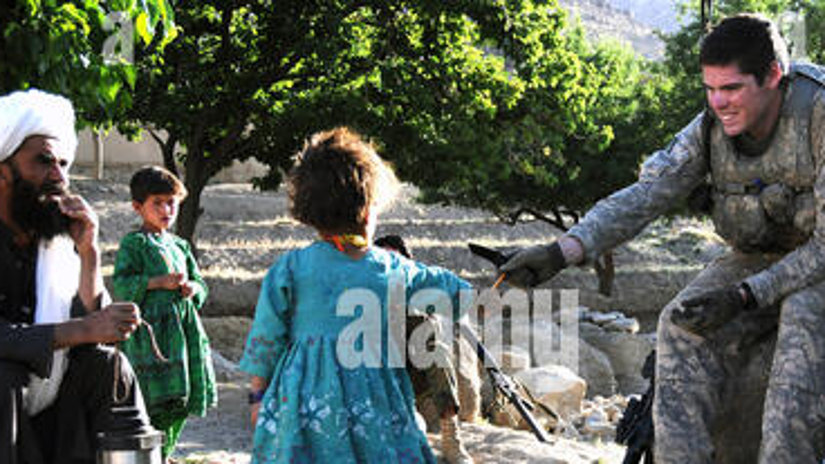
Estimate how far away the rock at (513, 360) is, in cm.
1220.3
